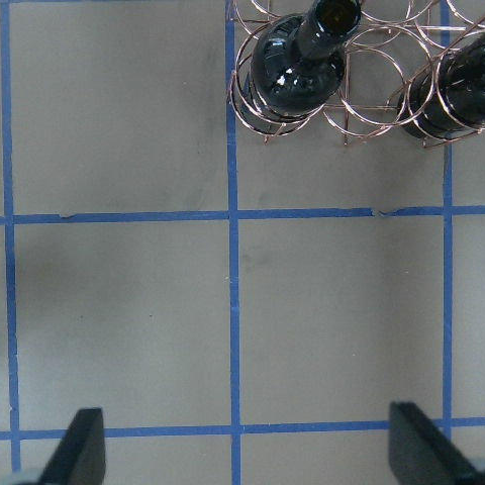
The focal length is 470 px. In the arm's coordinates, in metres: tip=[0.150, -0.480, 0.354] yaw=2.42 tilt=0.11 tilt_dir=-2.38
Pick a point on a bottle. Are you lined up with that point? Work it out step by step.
Bottle: pixel (297, 70)
Where the gripper would land: (217, 301)
Offset right in the image: about 0.056 m
Offset up in the image: about 0.182 m
Image right, in the arm's axes = (cos(yaw), sin(yaw)) = (cos(2.42), sin(2.42)) = (-0.751, 0.661)
Image up, in the arm's axes = (-sin(yaw), cos(yaw)) = (-0.661, -0.751)
Move = offset right * image right + offset up * image up = 0.056 * (-0.751, 0.661) + 0.182 * (-0.661, -0.751) = (-0.162, -0.100) m
Goal = tip + move = (0.150, -0.480) + (-0.162, -0.100) = (-0.012, -0.580) m
Distance to move = sqrt((-0.162)^2 + (-0.100)^2) = 0.190 m
Lined up (within 0.02 m)? 0.190 >= 0.02, so no
